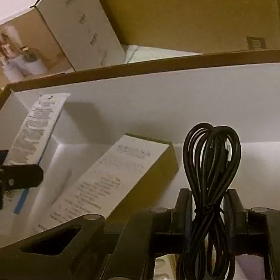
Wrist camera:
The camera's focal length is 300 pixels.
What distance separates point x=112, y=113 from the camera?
31.5 centimeters
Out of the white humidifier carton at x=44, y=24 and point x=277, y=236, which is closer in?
point x=277, y=236
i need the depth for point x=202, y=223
12.3 centimeters
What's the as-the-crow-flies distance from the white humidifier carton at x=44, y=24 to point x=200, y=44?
20.6 centimeters
